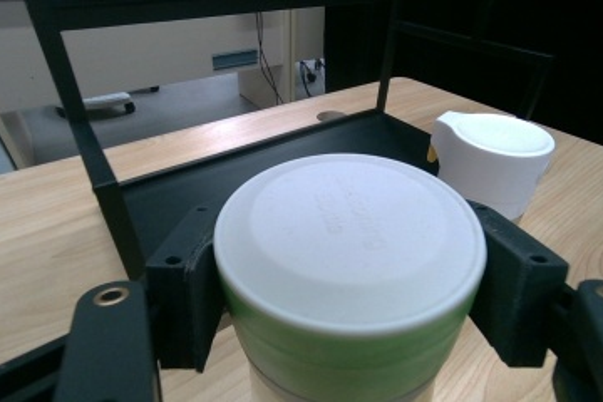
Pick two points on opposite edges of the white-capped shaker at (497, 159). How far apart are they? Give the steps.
True span: about 7.4 cm
Edges: (433, 127), (538, 179)
Span in pixels = sqrt((538 - 433)^2 + (179 - 127)^2) = 117 px
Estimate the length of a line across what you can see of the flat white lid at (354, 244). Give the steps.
True span: about 5.0 cm
Edges: (215, 244), (484, 244)
Span in pixels = 484 - 215 = 269 px
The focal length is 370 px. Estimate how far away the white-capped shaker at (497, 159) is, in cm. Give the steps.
Depth = focal length * true span / span in pixels = 370 * 7.4 / 117 = 23.4 cm
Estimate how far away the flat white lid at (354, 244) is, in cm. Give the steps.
Depth = focal length * true span / span in pixels = 370 * 5.0 / 269 = 6.9 cm
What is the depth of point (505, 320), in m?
0.071
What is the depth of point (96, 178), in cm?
17.1
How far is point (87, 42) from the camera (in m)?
1.396
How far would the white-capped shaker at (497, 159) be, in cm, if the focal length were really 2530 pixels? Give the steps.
Depth = focal length * true span / span in pixels = 2530 * 7.4 / 117 = 160.0 cm
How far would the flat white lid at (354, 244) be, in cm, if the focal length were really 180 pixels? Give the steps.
Depth = focal length * true span / span in pixels = 180 * 5.0 / 269 = 3.3 cm
